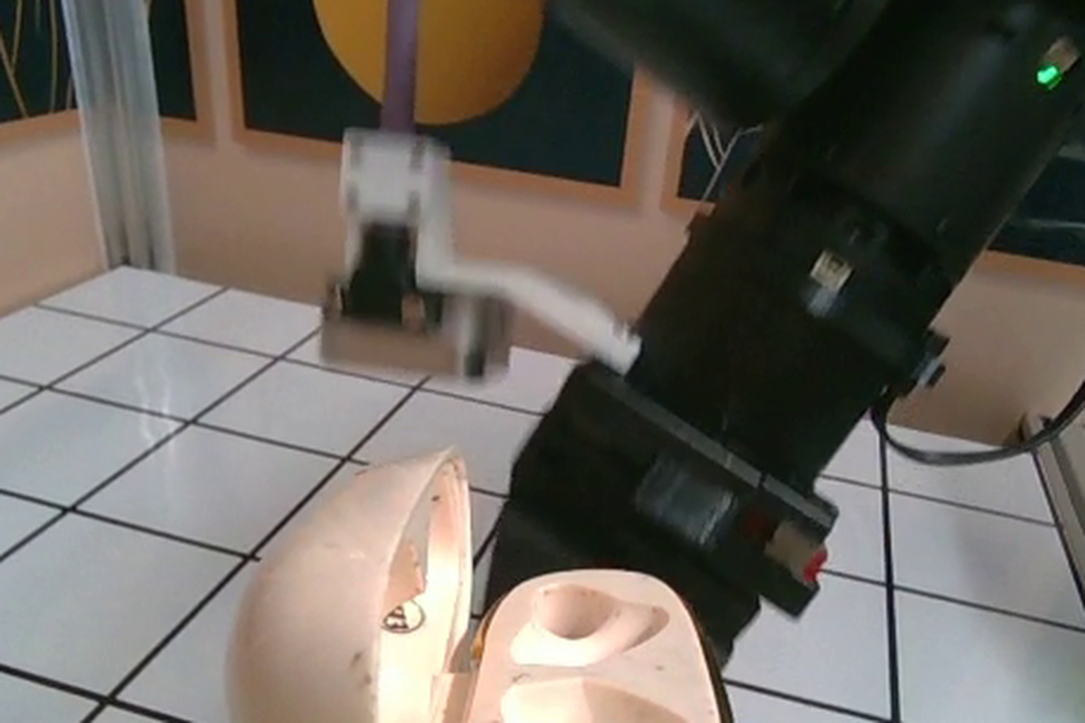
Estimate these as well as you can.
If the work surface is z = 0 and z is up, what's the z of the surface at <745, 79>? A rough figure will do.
~255 millimetres

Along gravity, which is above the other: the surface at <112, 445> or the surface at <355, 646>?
the surface at <355, 646>

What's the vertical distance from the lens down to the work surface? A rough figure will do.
~278 millimetres

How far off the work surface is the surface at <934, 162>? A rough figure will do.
~243 millimetres

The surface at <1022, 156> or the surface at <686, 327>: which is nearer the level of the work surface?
the surface at <686, 327>

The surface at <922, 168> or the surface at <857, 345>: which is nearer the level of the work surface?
the surface at <857, 345>

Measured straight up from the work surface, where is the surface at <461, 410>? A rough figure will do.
~0 millimetres

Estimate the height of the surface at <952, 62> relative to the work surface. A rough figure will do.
~261 millimetres

